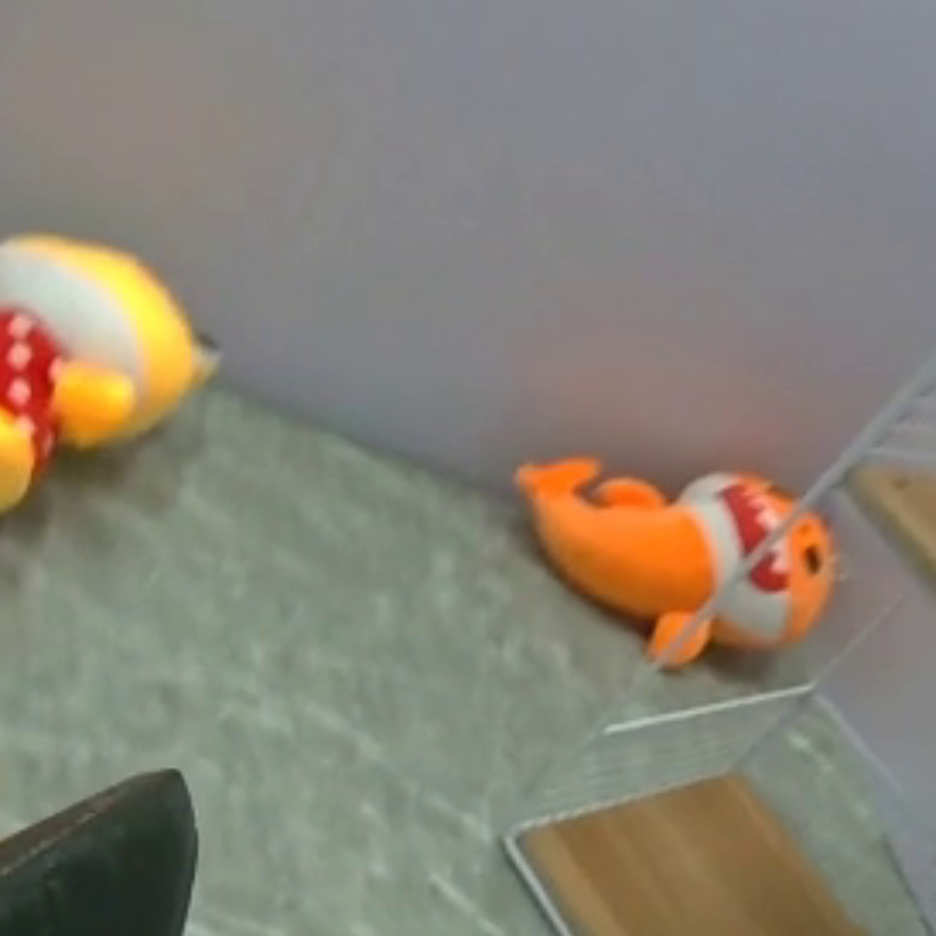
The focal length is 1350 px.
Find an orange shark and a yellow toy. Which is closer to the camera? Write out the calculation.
Orange shark: pixel (643, 555), depth ≈ 81.8 cm
Yellow toy: pixel (52, 339), depth ≈ 58.5 cm
Comparison: 58.5 < 81.8
Answer: yellow toy
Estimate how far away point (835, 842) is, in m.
0.809
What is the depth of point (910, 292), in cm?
85.7
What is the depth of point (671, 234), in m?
0.791
